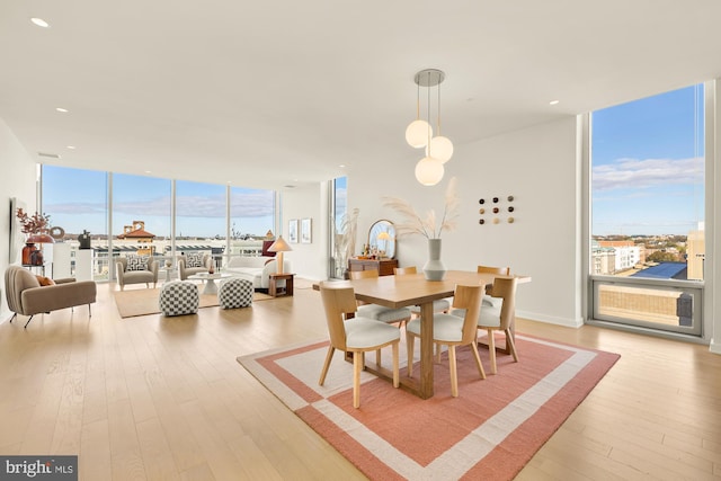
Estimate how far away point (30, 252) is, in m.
5.16
